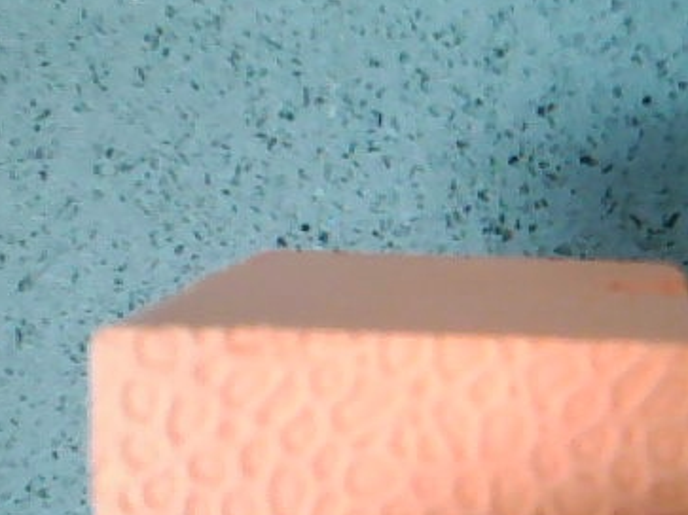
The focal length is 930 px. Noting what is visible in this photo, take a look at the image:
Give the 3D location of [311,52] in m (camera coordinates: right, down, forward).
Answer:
(-0.007, -0.047, 0.217)

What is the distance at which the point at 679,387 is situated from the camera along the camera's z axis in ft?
0.25

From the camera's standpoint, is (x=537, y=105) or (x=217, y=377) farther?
(x=537, y=105)

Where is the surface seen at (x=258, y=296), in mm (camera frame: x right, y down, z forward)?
(-8, 4, 93)

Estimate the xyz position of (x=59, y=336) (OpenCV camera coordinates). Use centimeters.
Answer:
(-7.0, 2.0, 24.0)

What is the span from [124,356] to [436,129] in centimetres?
13.7

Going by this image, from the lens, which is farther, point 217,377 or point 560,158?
point 560,158

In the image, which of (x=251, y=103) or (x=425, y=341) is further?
(x=251, y=103)

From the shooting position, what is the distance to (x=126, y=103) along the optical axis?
0.23 metres

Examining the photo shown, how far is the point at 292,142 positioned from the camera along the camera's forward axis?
219 mm

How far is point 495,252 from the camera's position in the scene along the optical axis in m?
0.20

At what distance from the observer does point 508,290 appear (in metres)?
0.10

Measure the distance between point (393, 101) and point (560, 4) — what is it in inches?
1.65

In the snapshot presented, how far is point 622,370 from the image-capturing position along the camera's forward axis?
7.6 centimetres

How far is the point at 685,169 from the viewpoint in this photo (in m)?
0.19

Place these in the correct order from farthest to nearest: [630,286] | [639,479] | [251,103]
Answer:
[251,103] > [630,286] > [639,479]

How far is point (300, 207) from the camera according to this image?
219 millimetres

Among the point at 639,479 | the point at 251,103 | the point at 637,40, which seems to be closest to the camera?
the point at 639,479

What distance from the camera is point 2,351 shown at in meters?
0.25

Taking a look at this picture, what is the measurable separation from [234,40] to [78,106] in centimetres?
4.4

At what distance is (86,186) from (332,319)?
16.8 centimetres

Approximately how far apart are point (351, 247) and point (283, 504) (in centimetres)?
13.7

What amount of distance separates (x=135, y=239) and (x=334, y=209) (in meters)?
0.05
